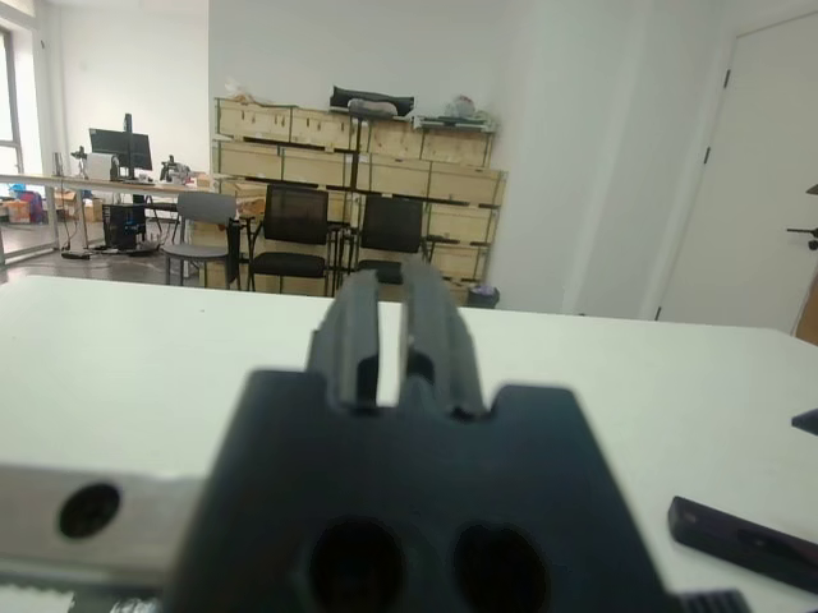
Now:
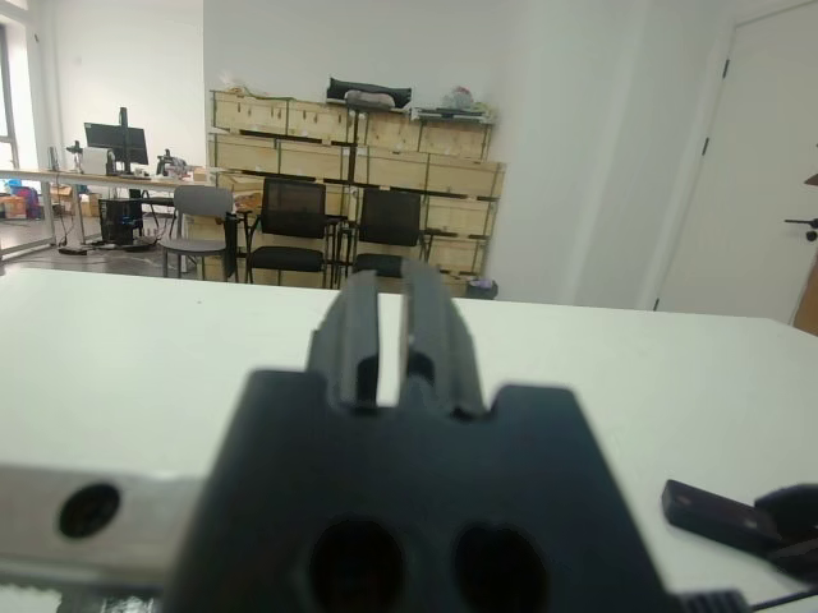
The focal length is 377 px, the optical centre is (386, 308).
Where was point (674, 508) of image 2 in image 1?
[680, 526]
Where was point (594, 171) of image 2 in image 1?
[596, 180]
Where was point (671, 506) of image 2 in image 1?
[677, 523]
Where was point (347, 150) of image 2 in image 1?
[349, 157]
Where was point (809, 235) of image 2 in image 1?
[812, 244]
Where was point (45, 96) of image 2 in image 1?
[50, 102]
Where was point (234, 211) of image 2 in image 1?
[237, 217]
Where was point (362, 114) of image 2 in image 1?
[365, 122]
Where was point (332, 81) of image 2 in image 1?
[336, 89]
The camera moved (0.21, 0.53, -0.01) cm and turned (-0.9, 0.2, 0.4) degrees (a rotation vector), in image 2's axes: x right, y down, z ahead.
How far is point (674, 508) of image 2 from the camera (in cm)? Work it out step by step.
Match in image 1: (680, 526)
Lens distortion: small
Corrected for the turn = (680, 526) rotated by (0.9, -0.2, -0.4) degrees = (677, 516)
Shift in y = 516 − 508 = 8 px, too small to triangulate
Depth ≈ 23.3 cm
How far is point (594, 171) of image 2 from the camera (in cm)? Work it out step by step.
Match in image 1: (596, 180)
Lens distortion: small
Corrected for the turn = (596, 180) rotated by (0.9, -0.2, -0.4) degrees = (595, 172)
Shift in x = 595 − 594 = 1 px, too small to triangulate
Depth ≈ 252.9 cm
